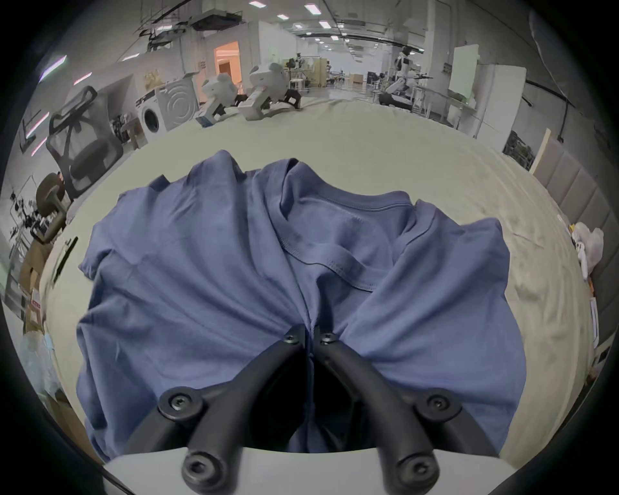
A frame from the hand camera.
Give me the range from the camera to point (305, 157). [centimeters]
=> approximately 23.5 cm
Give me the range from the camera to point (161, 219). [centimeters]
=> approximately 15.4 cm
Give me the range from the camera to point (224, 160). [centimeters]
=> approximately 17.9 cm
